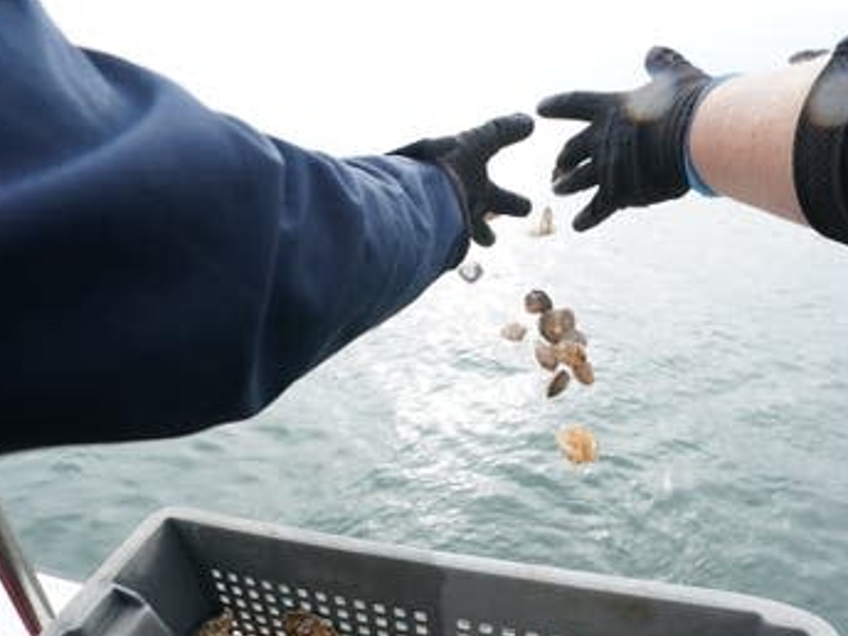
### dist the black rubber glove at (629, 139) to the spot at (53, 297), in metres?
About 0.424 m apart.

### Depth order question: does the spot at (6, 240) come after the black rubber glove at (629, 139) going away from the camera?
No

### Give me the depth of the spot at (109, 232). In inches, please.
It's about 9.0 in away.

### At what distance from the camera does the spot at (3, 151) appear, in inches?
It's roughly 8.5 in from the lens.

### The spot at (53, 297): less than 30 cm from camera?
Yes

